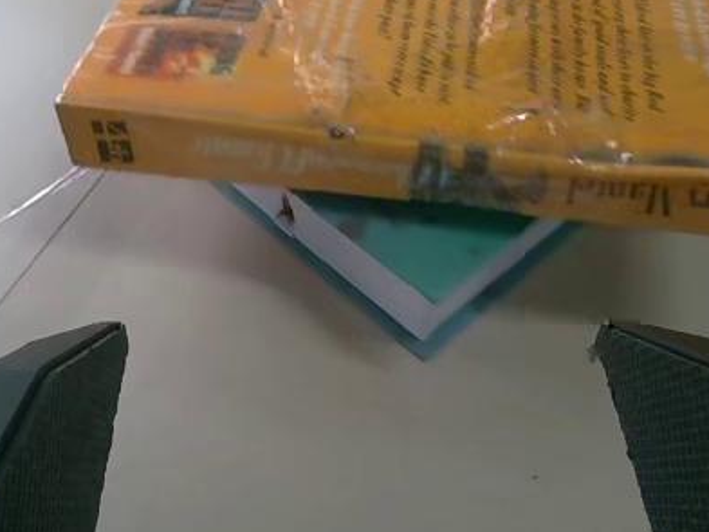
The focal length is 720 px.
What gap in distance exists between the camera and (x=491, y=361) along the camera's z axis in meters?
0.225

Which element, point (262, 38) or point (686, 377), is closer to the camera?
point (686, 377)

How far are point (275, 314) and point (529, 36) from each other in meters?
0.122

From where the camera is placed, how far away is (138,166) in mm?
224

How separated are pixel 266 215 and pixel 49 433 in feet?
0.644

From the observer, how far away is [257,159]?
0.215 m

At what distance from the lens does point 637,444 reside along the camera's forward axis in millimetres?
95

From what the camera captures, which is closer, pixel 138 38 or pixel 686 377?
pixel 686 377

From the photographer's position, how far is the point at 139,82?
0.220 meters

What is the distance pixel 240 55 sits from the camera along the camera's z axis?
0.753 feet

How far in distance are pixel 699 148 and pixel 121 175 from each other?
0.199 meters

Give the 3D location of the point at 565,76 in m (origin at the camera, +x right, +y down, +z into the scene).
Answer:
(0.064, -0.058, 0.226)

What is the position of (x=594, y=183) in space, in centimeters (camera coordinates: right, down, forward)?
(6.6, -2.3, 20.4)

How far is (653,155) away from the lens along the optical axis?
0.205 metres

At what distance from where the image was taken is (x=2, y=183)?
27.2 centimetres

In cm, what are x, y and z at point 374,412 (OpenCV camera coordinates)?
(0.6, 4.4, 21.4)

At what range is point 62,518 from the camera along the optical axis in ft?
0.234

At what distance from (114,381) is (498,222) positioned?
15.7 centimetres

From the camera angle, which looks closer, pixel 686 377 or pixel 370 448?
pixel 686 377

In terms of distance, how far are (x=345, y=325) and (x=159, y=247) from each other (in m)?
0.075

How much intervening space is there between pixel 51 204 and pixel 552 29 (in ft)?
0.623
